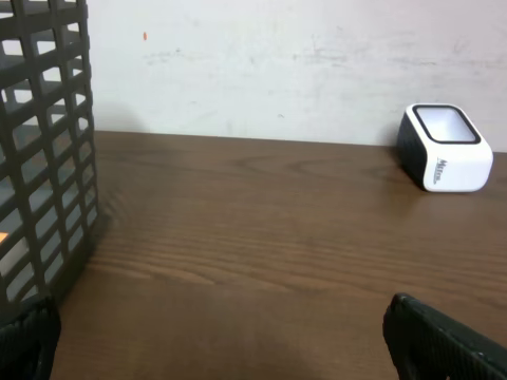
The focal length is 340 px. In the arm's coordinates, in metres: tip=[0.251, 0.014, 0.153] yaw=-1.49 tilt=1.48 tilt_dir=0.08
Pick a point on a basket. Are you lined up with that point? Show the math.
Basket: at (18, 158)
Going straight down, the gripper lands: below the image
Offset right in the image ~ -0.119 m
Offset up in the image ~ 0.119 m
Image right, in the arm's axes = (cos(yaw), sin(yaw)) = (cos(-1.49), sin(-1.49)) = (0.081, -0.997)
Image up, in the arm's axes = (-sin(yaw), cos(yaw)) = (0.997, 0.081)
Move = offset right * image right + offset up * image up = -0.119 * (0.081, -0.997) + 0.119 * (0.997, 0.081) = (0.109, 0.128) m
Goal = tip + move = (0.251, 0.014) + (0.109, 0.128) = (0.360, 0.142) m
Length of the move = sqrt(0.109**2 + 0.128**2) = 0.168 m
Lined up (within 0.02 m)? 0.168 >= 0.02, so no
